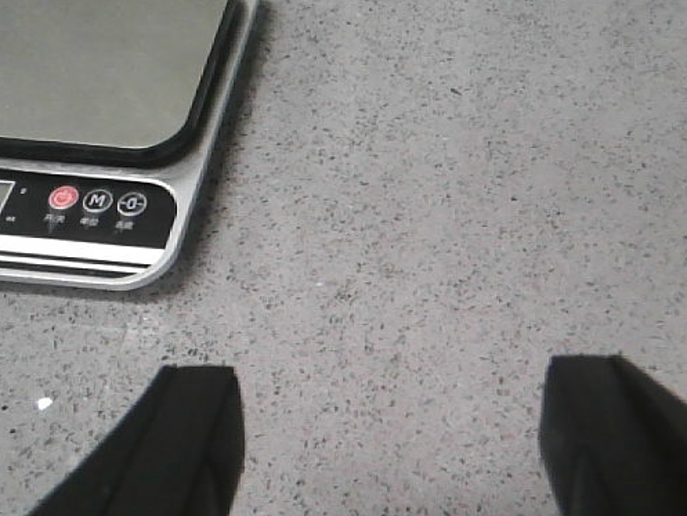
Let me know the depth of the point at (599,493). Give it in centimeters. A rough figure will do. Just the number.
8
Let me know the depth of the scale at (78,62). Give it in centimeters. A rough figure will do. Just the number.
32
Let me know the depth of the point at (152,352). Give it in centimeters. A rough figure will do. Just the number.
28
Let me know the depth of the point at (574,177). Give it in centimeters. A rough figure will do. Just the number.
32
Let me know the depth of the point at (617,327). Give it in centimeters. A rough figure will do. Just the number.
28
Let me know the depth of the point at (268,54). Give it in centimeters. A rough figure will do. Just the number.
37
